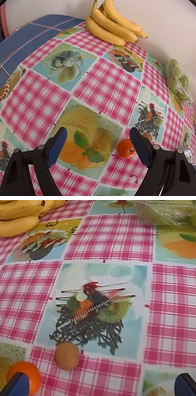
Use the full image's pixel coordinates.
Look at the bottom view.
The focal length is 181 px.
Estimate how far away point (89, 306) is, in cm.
20.6
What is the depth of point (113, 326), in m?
0.190
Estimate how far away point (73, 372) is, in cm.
17.7
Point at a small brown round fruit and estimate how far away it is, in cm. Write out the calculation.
Pixel: (68, 356)
Edge pixels: (67, 342), (67, 370)
Apparent span = 370 - 342 = 28 px
Real span ≈ 2.7 cm
Depth = focal length · real span / apparent span = 181 · 2.7 / 28 = 17.5 cm
